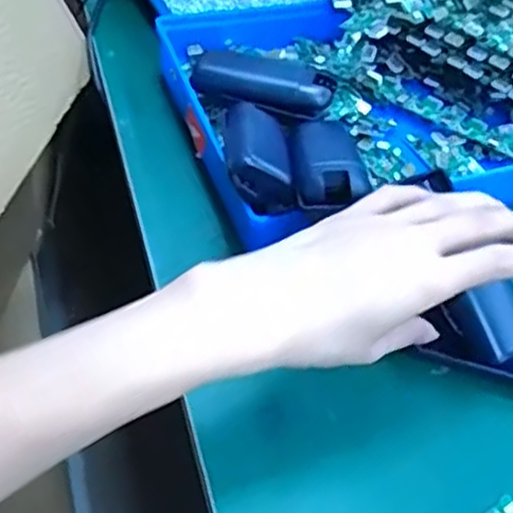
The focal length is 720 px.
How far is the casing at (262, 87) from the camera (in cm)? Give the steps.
Edge pixels: (193, 65), (332, 99)
Real size ≈ 10.5 cm
Size in the image = √((332 − 193)² + (99 − 65)²) = 143 px
Depth = focal length × real size ÷ size in the image = 720 × 10.5 ÷ 143 = 52.9 cm
